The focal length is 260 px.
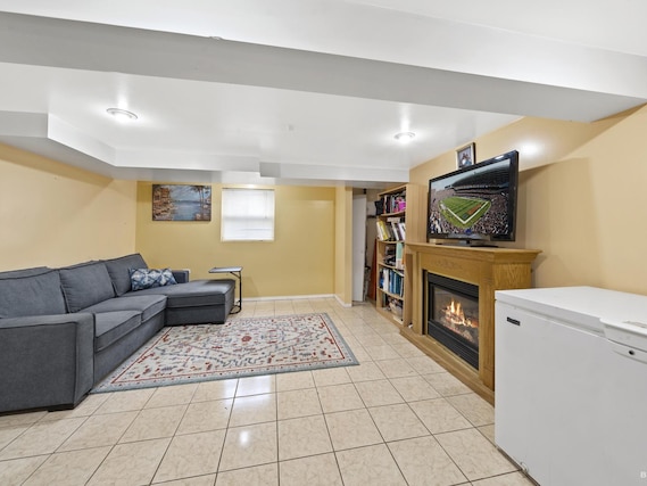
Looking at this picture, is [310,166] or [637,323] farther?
[310,166]

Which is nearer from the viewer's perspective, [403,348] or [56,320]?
[56,320]

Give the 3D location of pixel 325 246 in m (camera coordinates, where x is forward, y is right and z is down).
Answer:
(5.14, 0.05, 0.07)

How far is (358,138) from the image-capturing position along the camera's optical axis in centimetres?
275

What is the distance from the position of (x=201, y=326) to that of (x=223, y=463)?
238 centimetres

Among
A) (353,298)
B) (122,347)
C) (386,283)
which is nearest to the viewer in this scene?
(122,347)

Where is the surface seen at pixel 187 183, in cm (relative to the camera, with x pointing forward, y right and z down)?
(458, -237, -103)

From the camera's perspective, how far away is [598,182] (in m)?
1.61

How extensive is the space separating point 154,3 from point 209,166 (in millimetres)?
2488

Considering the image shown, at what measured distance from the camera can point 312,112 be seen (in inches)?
84.6

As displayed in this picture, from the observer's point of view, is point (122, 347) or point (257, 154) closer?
point (122, 347)

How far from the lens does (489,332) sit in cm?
199

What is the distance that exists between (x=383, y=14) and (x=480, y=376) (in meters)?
2.46

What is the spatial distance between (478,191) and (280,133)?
1.92 m

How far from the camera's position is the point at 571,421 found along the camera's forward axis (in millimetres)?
1121

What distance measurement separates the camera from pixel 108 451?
1508mm

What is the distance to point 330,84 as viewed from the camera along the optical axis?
1306mm

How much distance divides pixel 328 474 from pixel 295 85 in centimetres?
200

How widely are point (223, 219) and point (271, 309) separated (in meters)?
1.82

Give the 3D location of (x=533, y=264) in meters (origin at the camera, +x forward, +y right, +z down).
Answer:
(2.02, 1.64, 0.17)

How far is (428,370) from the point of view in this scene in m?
2.41

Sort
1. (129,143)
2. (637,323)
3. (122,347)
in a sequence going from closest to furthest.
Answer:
(637,323)
(122,347)
(129,143)

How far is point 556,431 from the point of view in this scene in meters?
1.18
